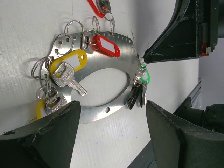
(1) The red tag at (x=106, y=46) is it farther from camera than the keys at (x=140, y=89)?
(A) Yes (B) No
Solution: (B)
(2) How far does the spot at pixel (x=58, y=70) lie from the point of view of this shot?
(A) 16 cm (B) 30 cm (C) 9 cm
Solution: (A)
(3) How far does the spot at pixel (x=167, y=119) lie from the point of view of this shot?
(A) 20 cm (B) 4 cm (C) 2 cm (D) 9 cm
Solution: (D)
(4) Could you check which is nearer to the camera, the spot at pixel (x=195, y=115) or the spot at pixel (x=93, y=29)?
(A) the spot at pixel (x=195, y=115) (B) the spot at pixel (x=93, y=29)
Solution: (B)
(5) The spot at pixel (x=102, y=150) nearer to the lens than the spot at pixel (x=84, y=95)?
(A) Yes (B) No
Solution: (B)
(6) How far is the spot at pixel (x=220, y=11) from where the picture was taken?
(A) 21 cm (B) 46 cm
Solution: (A)
